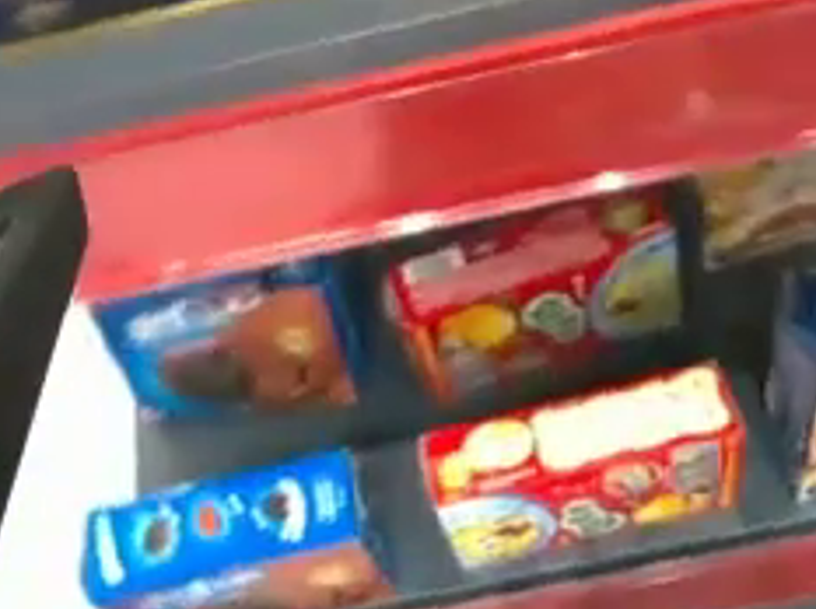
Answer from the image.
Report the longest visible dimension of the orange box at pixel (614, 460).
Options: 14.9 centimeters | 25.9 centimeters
14.9 centimeters
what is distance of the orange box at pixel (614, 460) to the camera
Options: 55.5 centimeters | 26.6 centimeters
55.5 centimeters
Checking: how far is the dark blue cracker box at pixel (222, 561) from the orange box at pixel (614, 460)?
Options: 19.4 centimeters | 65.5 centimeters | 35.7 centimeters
19.4 centimeters
